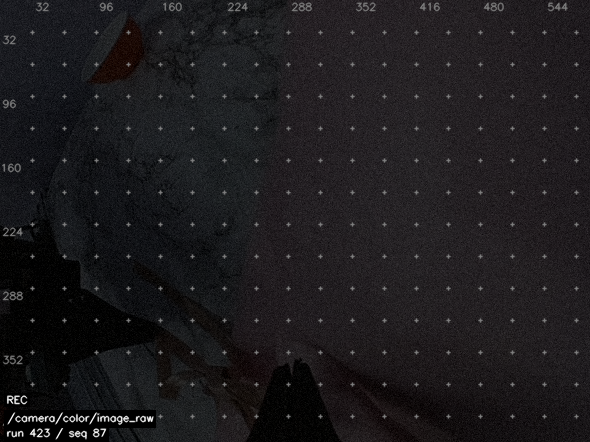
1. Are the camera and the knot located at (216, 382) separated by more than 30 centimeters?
no
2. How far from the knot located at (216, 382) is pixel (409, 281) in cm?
The actual distance between pixel (409, 281) and the knot located at (216, 382) is close to 12.3 centimeters.
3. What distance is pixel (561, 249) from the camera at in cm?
In camera coordinates, pixel (561, 249) has a depth of 10.5 centimeters.
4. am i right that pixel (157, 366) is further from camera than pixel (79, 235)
no
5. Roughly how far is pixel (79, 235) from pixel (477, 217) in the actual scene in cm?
The direct distance between pixel (79, 235) and pixel (477, 217) works out to 42.9 centimeters.
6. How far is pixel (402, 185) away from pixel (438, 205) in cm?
The actual distance between pixel (402, 185) and pixel (438, 205) is close to 2.1 centimeters.
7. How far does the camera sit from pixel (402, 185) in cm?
As far as I can tell, pixel (402, 185) is 14.9 centimeters from the camera.
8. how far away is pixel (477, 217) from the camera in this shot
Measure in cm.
The camera is separated from pixel (477, 217) by 12.9 centimeters.
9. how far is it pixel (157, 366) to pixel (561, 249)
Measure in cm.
The distance of pixel (157, 366) from pixel (561, 249) is about 27.5 centimeters.
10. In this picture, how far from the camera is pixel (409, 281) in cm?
From the lens, pixel (409, 281) is about 13.8 centimeters away.
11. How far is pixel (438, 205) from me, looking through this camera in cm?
Along the camera's viewing axis, pixel (438, 205) is 13.8 centimeters out.
